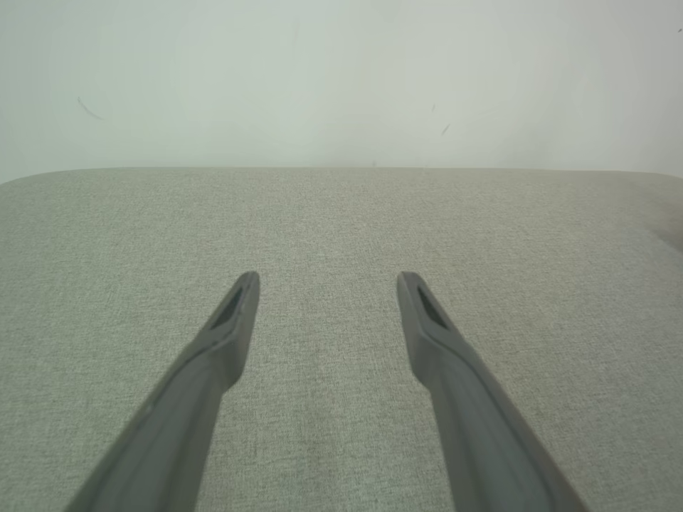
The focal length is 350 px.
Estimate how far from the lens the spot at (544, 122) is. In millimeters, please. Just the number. 628
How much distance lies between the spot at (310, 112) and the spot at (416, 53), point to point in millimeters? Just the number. 180
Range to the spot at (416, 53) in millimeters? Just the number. 513
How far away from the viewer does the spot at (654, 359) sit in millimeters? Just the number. 257
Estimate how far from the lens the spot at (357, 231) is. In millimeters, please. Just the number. 321
